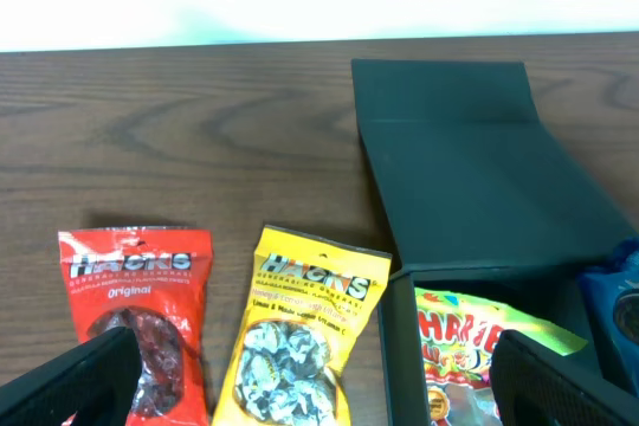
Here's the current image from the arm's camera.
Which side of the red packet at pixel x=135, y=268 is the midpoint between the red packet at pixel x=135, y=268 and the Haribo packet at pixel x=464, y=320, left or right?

right

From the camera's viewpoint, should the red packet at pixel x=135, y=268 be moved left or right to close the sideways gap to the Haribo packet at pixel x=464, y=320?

right

